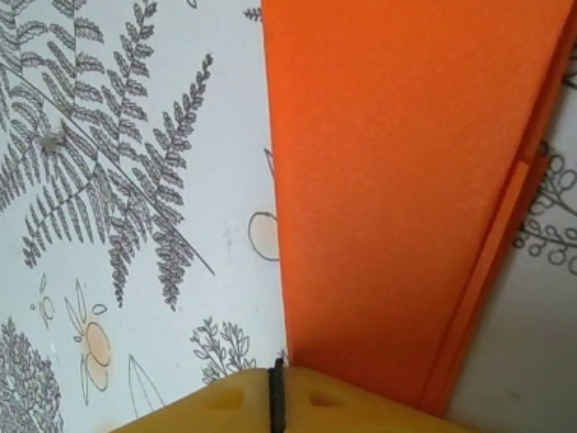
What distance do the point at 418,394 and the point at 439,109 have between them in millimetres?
37

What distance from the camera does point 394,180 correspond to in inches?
2.82

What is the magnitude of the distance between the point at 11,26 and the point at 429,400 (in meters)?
0.128

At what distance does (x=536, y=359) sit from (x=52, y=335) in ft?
0.418

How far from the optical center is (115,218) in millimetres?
124

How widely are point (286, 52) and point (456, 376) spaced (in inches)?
1.84

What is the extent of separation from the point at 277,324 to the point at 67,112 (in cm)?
7.1

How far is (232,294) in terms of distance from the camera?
0.103m

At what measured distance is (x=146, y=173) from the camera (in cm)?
11.4

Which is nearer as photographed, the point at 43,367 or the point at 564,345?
the point at 564,345

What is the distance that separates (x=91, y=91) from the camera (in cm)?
12.1

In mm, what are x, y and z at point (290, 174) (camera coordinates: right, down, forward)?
(0, -6, 81)

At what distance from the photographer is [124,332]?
130 millimetres

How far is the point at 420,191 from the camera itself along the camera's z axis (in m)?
0.070

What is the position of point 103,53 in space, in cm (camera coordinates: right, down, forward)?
(-3.7, -3.3, 11.6)

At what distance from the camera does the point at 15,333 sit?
0.174 metres

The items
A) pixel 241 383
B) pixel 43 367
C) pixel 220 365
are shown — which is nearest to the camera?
pixel 241 383

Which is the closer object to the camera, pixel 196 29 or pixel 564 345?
pixel 564 345

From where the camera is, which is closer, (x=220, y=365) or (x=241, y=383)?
(x=241, y=383)

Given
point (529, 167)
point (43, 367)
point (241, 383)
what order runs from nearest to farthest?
1. point (529, 167)
2. point (241, 383)
3. point (43, 367)

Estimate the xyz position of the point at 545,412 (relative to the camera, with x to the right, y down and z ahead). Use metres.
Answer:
(0.029, 0.022, 0.069)

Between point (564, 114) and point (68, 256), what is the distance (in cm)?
11.7

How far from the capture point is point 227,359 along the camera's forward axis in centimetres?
10.7
